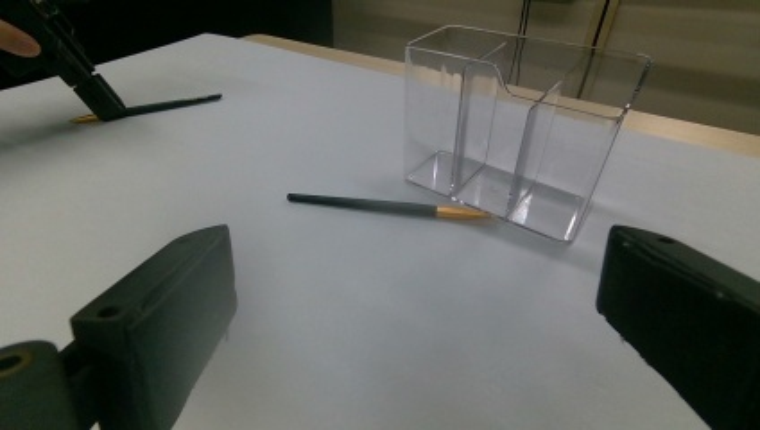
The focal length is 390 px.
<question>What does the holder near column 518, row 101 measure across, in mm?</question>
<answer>125mm.</answer>
